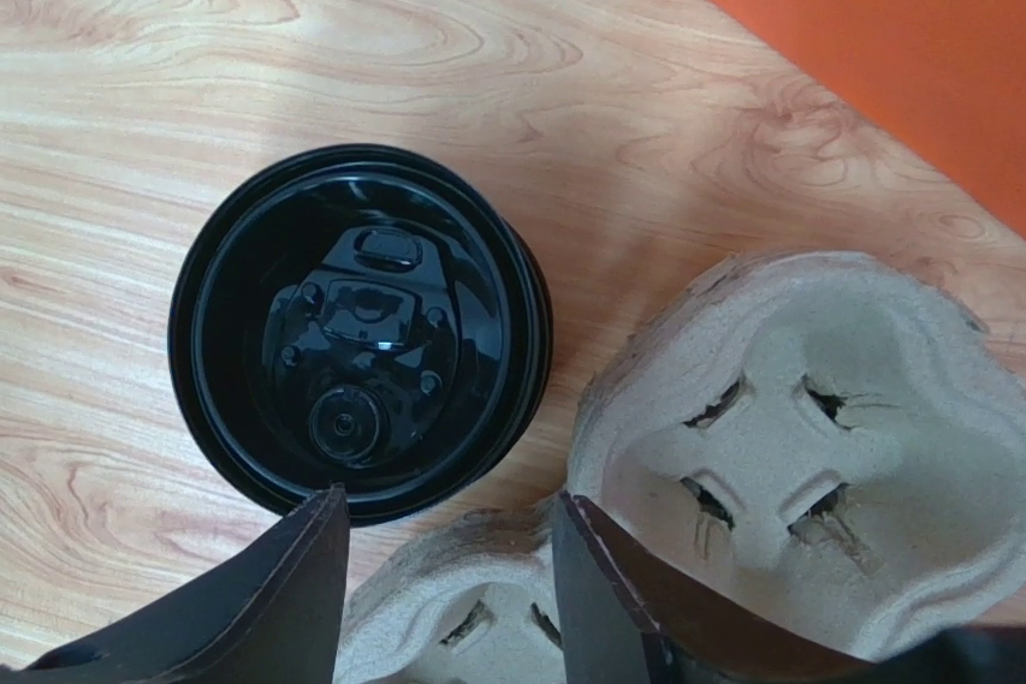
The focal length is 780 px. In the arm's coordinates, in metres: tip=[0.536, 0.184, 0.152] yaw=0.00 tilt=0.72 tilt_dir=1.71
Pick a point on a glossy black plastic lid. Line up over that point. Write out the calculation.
Glossy black plastic lid: pixel (360, 305)
Spot straight below the gripper: (466, 467)
Offset right in the picture ≈ -0.029 m
Offset up in the picture ≈ 0.037 m
Picture right, in the arm's axes = (cos(yaw), sin(yaw)) = (cos(0.00), sin(0.00)) = (1.000, 0.000)
Picture up, in the arm's axes = (-sin(yaw), cos(yaw)) = (0.000, 1.000)
Move = offset right × picture right + offset up × picture up = -0.029 × (1.000, 0.000) + 0.037 × (0.000, 1.000) = (-0.029, 0.037) m
Goal = tip + move = (0.536, 0.184) + (-0.029, 0.037) = (0.507, 0.221) m
Distance to move = √((-0.029)² + 0.037²) = 0.047 m
Lined up before the move (within 0.02 m)? 0.047 ≥ 0.02, so no
